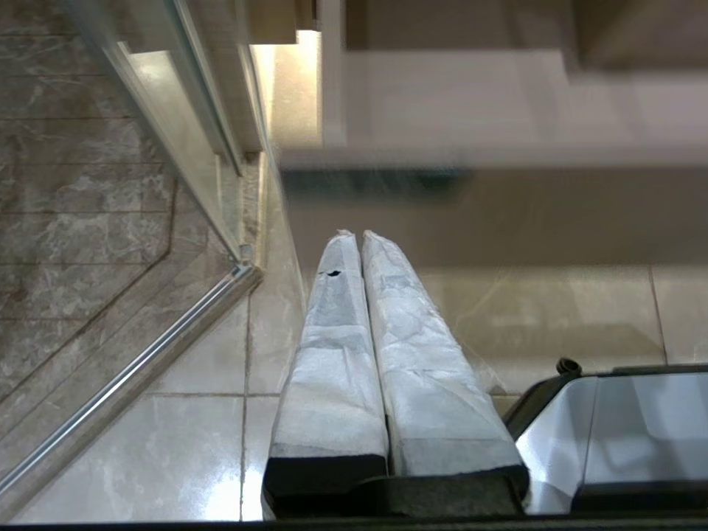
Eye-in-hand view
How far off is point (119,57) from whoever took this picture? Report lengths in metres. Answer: 0.248 m
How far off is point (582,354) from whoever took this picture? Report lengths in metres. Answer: 0.639 m
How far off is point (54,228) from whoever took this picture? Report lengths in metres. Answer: 0.620 m
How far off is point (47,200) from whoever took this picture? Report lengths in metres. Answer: 0.630 m
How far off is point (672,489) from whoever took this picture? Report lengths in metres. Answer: 0.380 m
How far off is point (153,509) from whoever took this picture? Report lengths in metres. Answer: 0.550 m
